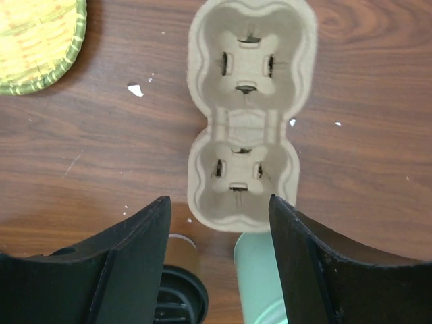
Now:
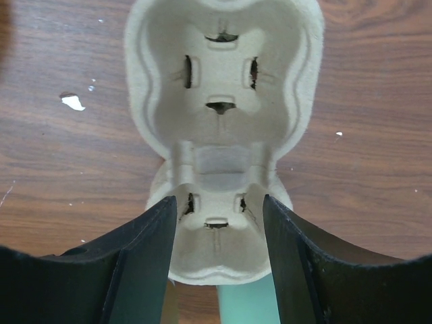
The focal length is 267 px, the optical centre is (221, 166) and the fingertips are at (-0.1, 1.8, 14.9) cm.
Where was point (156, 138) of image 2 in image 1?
[202, 100]
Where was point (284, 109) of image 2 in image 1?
[291, 83]
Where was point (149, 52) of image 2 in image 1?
[204, 41]
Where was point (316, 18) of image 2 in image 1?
[312, 20]
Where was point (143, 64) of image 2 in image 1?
[199, 48]
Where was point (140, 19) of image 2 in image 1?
[201, 19]
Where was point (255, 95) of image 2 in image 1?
[271, 81]
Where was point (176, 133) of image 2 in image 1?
[215, 102]
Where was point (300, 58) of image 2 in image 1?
[302, 47]
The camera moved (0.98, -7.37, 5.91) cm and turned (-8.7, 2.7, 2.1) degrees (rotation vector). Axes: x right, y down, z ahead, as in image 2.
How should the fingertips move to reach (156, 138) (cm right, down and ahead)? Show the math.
In image 1: (202, 100)
Lens distortion: small
With the camera's turn undone = (202, 100) rotated by (8.7, -2.7, -2.1) degrees = (185, 56)
Disparity in y = 56 - 138 = -82 px
Pixels from centre = 56 - 166 = -110 px
Depth = (focal length * move down - pixels from centre * move ahead) / disparity = (267 * (-7.37) - (-110) * 5.91) / (-82) = (-1967.79 - (-650.1)) / (-82) = -1317.69 / (-82) = 16.1 cm
Right of the camera = (x - centre x) * depth / focal length = (156 - 221) * 16.1 / 267 = -3.9 cm
Down from the camera = (y - centre y) * depth / focal length = (138 - 166) * 16.1 / 267 = -1.7 cm
From the fingertips = (right, down, depth) - fingertips = (-3.9, -1.7, 16.1) - (-0.1, 1.8, 14.9) = (-3.8, -3.5, 1.2) cm
Is that point where the fingertips would close? no
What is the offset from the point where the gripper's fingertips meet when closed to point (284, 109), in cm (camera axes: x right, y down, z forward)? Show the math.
In image 1: (291, 83)
Lens distortion: small
With the camera's turn undone = (291, 83) rotated by (8.7, -2.7, -2.1) degrees = (278, 35)
Disparity in y = 35 - 109 = -74 px
Pixels from centre = 35 - 166 = -131 px
Depth = (focal length * move down - pixels from centre * move ahead) / disparity = (267 * (-7.37) - (-131) * 5.91) / (-74) = (-1967.79 - (-774.21)) / (-74) = -1193.58 / (-74) = 16.1 cm
Right of the camera = (x - centre x) * depth / focal length = (284 - 221) * 16.1 / 267 = 3.8 cm
Down from the camera = (y - centre y) * depth / focal length = (109 - 166) * 16.1 / 267 = -3.4 cm
From the fingertips = (right, down, depth) - fingertips = (3.8, -3.4, 16.1) - (-0.1, 1.8, 14.9) = (3.9, -5.2, 1.2) cm
Is that point where the fingertips would close? no
